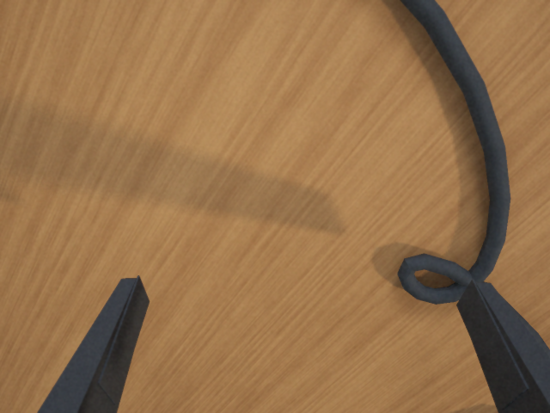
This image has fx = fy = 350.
Am I right that the spot at 503,176 is closer to the camera than the spot at 358,266, or not?
Yes

How far away does the spot at 25,104 sit from the point where this was shot, in centimeters?
Roughly 13.1cm

What is the depth value of the spot at 151,72, in centimeters?
Roughly 12.3cm

Estimate depth: the spot at 290,171. In centimeters, please.
Roughly 13.2cm

Give me the depth of the spot at 431,114. In centimeters, please.
Roughly 12.0cm

the depth at the spot at 423,45, in centimeters?
Roughly 11.1cm

